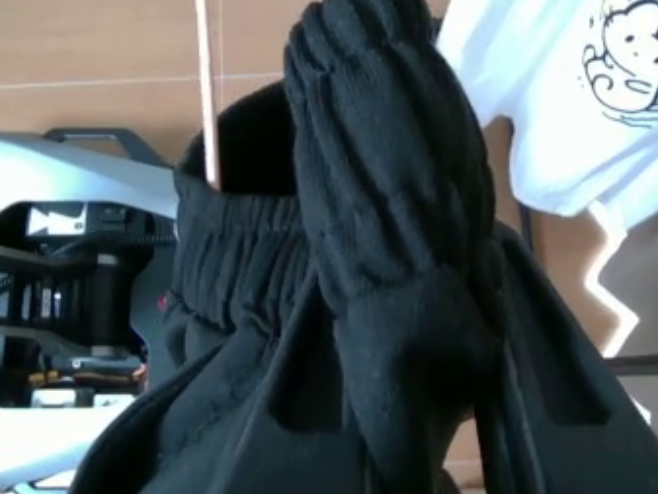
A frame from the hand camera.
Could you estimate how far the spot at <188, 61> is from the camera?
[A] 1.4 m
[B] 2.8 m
A
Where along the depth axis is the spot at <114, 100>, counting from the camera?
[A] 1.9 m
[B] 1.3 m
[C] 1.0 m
B
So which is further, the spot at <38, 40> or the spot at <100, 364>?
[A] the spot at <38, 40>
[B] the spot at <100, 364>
A
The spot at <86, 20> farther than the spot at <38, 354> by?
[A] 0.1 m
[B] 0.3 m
B
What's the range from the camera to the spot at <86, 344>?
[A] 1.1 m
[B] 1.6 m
A
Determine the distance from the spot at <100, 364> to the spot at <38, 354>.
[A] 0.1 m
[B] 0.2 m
A
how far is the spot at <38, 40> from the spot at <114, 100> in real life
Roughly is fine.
0.2 m
